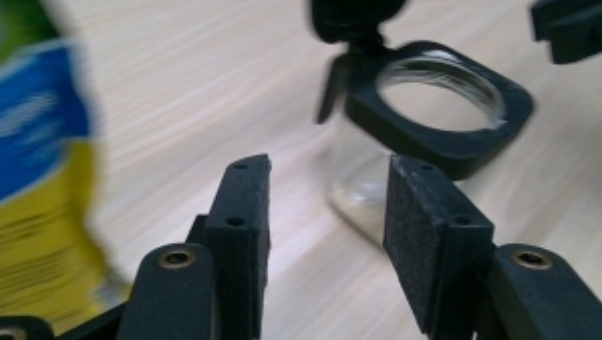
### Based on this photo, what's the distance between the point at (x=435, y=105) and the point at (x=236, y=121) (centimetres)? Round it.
Approximately 14 centimetres

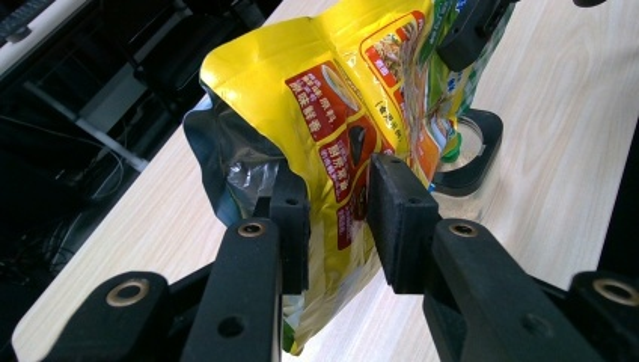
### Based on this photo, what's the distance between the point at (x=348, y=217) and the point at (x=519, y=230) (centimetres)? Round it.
Approximately 24 centimetres

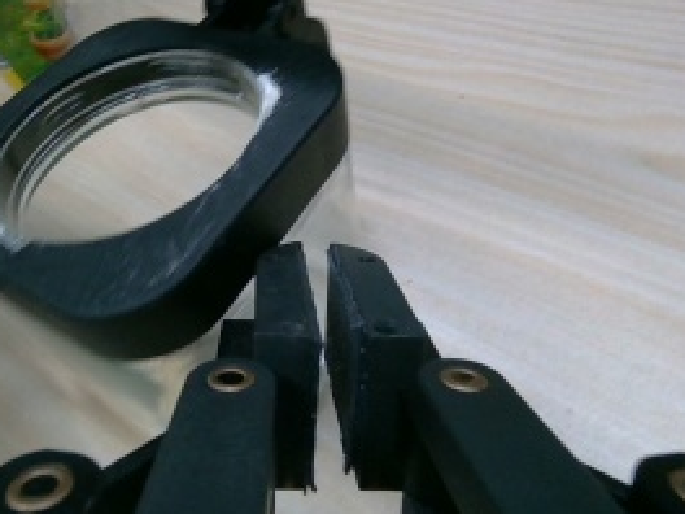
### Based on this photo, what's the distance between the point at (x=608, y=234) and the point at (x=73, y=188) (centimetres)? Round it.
Approximately 20 centimetres

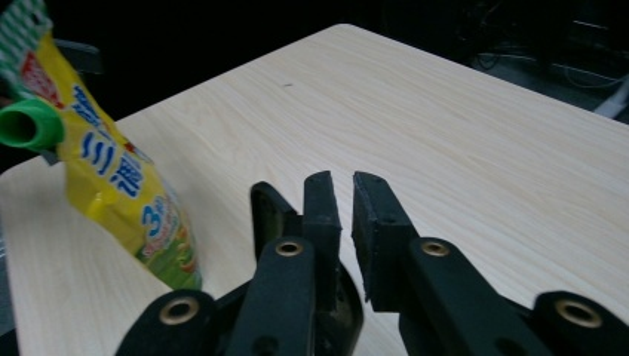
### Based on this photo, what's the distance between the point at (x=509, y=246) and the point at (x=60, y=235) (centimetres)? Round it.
Approximately 43 centimetres

